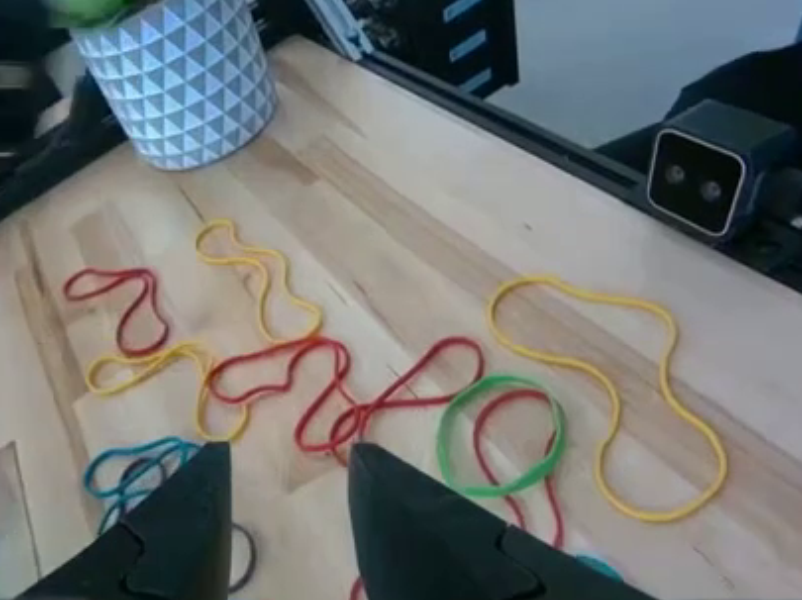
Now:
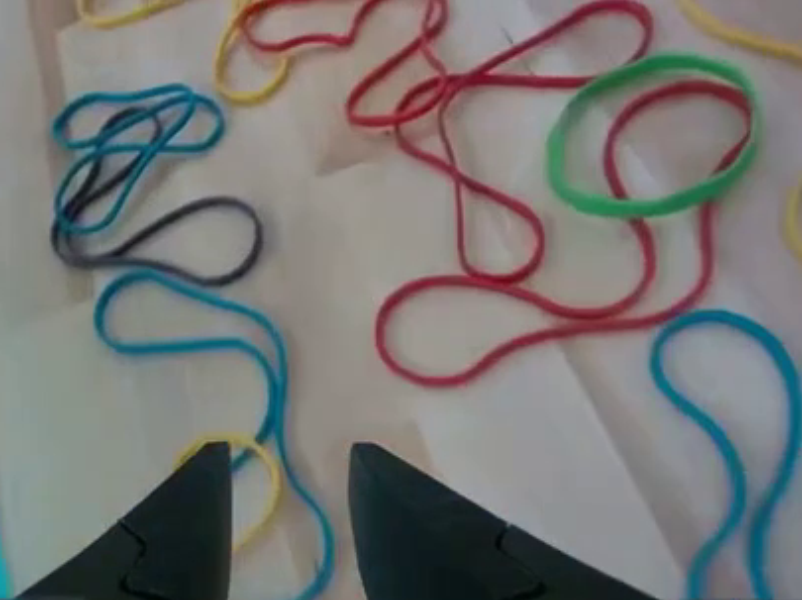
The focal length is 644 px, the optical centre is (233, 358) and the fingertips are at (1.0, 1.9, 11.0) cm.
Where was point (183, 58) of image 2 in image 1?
[171, 413]
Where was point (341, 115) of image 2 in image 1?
[293, 445]
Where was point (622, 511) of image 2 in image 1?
out of view
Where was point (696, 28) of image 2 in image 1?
[511, 352]
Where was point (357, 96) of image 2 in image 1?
[301, 429]
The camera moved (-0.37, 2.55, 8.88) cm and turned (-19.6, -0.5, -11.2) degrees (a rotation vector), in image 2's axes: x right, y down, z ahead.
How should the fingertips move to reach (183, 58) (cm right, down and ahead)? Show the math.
Match in image 1: (171, 413)
Lens distortion: small
Without the rotation = (171, 413) rotated by (19.6, 0.5, 11.2) degrees = (187, 177)
Shift in y = 177 - 58 = 119 px
Pixels from centre = 177 - 358 = -181 px
Depth = (focal length × move down - pixels from centre × move ahead) / shift = (644 × 2.55 - (-181) × 8.88) / 119 = (1642.2 - (-1607.28)) / 119 = 3249.48 / 119 = 27.3 cm
Right of the camera = (x - centre x) × depth / focal length = (183 - 233) × 27.3 / 644 = -2.1 cm
Down from the camera = (y - centre y) × depth / focal length = (58 - 358) × 27.3 / 644 = -12.7 cm
Offset = (right, down, depth) - fingertips = (-2.1, -12.7, 27.3) - (1.0, 1.9, 11.0) = (-3.1, -14.6, 16.3) cm
If I closed now, would that point be between the fingertips? no
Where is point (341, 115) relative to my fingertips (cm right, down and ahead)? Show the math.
Match in image 1: (293, 445)
Lens distortion: small
Without the rotation = (293, 445) rotated by (19.6, 0.5, 11.2) degrees = (303, 234)
Shift in y = 234 - 115 = 119 px
Pixels from centre = 234 - 358 = -124 px
Depth = (focal length × move down - pixels from centre × move ahead) / shift = (644 × 2.55 - (-124) × 8.88) / 119 = (1642.2 - (-1101.12)) / 119 = 2743.32 / 119 = 23.1 cm
Right of the camera = (x - centre x) × depth / focal length = (341 - 233) × 23.1 / 644 = 3.9 cm
Down from the camera = (y - centre y) × depth / focal length = (115 - 358) × 23.1 / 644 = -8.7 cm
Offset = (right, down, depth) - fingertips = (3.9, -8.7, 23.1) - (1.0, 1.9, 11.0) = (2.9, -10.6, 12.1) cm
If I closed now, would that point be between the fingertips? no
